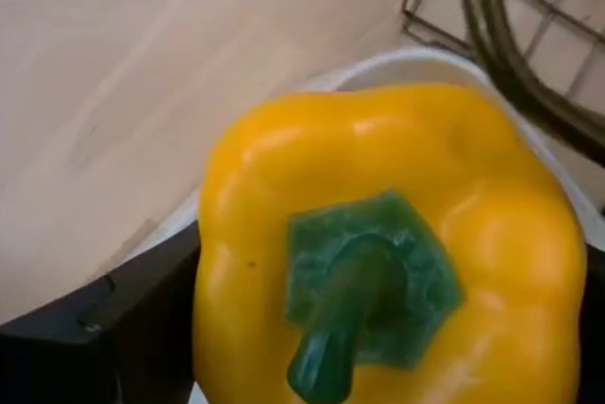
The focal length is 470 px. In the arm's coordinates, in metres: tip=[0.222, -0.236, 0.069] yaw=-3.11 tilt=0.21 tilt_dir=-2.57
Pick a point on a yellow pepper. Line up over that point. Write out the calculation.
Yellow pepper: pixel (391, 245)
Spot straight below the gripper: (354, 240)
Offset right in the picture ≈ -0.003 m
Offset up in the picture ≈ 0.013 m
Picture right, in the arm's axes = (cos(yaw), sin(yaw)) = (cos(-3.11), sin(-3.11)) = (-1.000, -0.032)
Picture up, in the arm's axes = (-sin(yaw), cos(yaw)) = (0.032, -1.000)
Move = offset right * picture right + offset up * picture up = -0.003 * (-1.000, -0.032) + 0.013 * (0.032, -1.000) = (0.003, -0.013) m
New position = tip + move = (0.222, -0.236) + (0.003, -0.013) = (0.225, -0.249) m
Length of the move = sqrt(0.003^2 + (-0.013)^2) = 0.013 m
Already lined up (within 0.02 m)? 0.013 < 0.02, so yes
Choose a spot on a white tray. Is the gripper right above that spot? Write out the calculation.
White tray: pixel (424, 65)
Spot straight below the gripper: (354, 240)
Offset right in the picture ≈ 0.043 m
Offset up in the picture ≈ 0.037 m
Picture right, in the arm's axes = (cos(yaw), sin(yaw)) = (cos(-3.11), sin(-3.11)) = (-1.000, -0.032)
Picture up, in the arm's axes = (-sin(yaw), cos(yaw)) = (0.032, -1.000)
Move = offset right * picture right + offset up * picture up = 0.043 * (-1.000, -0.032) + 0.037 * (0.032, -1.000) = (-0.042, -0.038) m
New position = tip + move = (0.222, -0.236) + (-0.042, -0.038) = (0.180, -0.274) m
Length of the move = sqrt((-0.042)^2 + (-0.038)^2) = 0.057 m
Lined up (within 0.02 m)? 0.057 >= 0.02, so no
